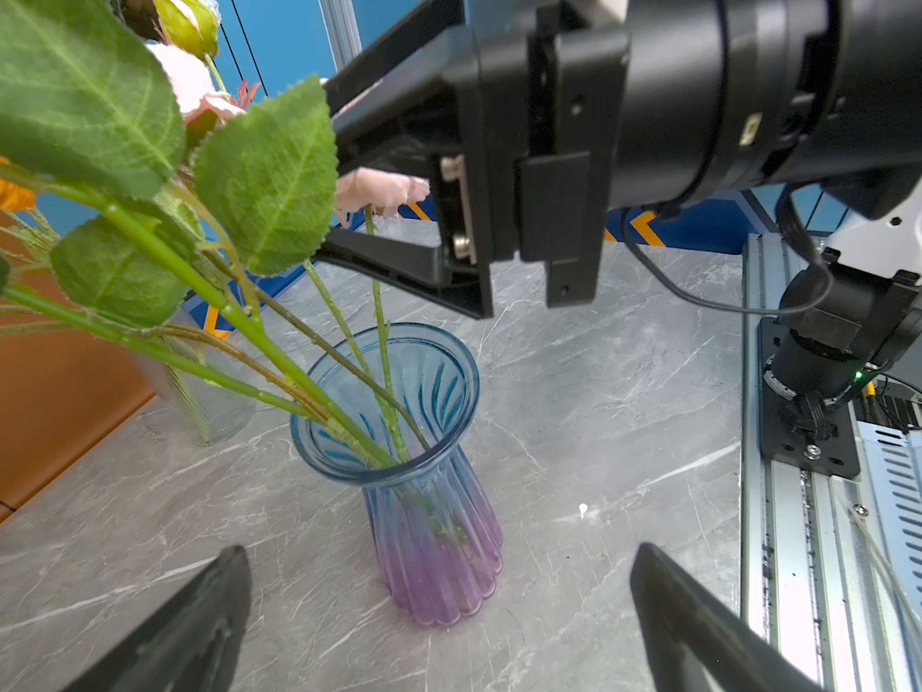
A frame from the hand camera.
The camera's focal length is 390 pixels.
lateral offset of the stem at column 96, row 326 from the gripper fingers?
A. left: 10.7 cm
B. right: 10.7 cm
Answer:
A. left: 10.7 cm
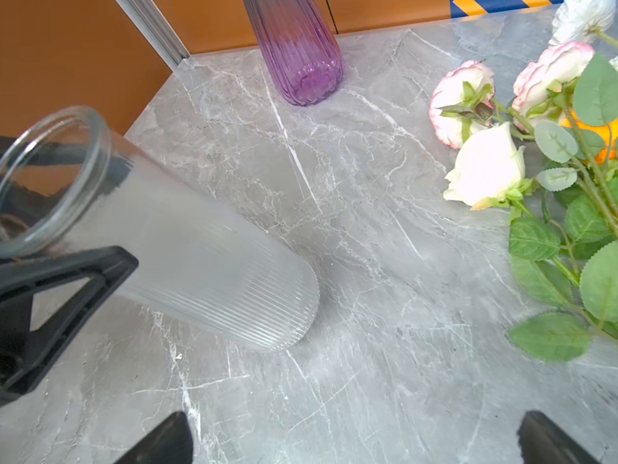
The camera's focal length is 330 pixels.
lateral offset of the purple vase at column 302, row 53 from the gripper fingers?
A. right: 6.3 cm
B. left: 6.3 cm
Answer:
B. left: 6.3 cm
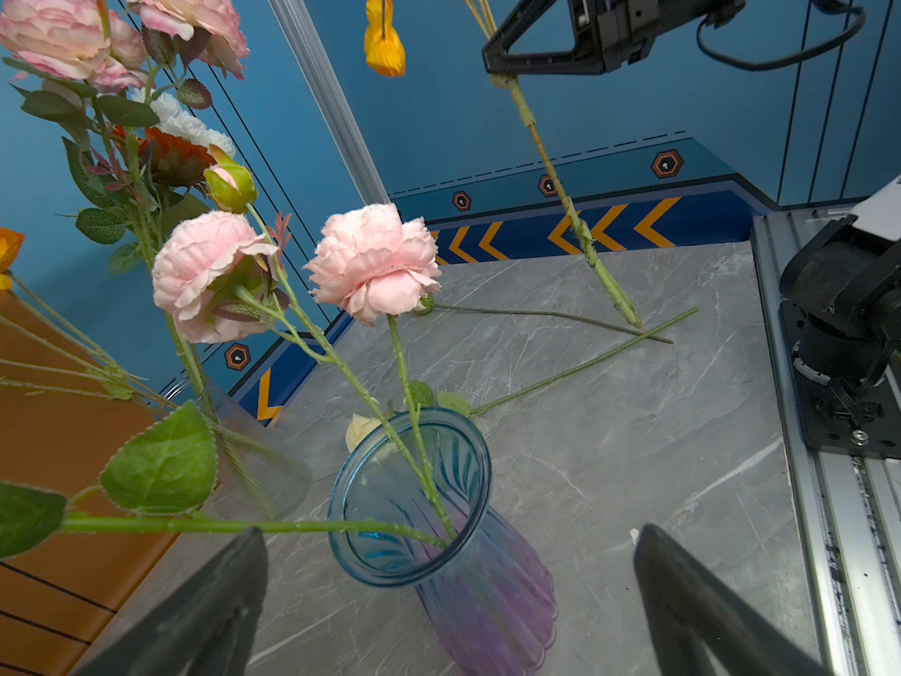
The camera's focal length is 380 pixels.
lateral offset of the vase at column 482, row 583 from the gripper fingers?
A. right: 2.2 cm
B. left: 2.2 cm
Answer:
A. right: 2.2 cm
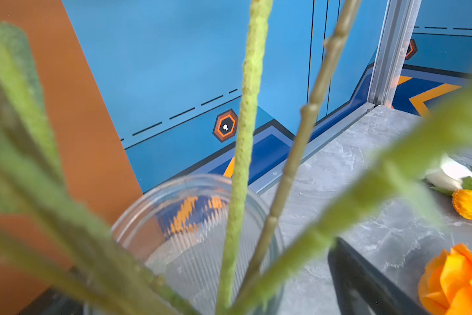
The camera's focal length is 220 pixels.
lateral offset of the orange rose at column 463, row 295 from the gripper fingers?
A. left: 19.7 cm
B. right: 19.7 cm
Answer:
B. right: 19.7 cm
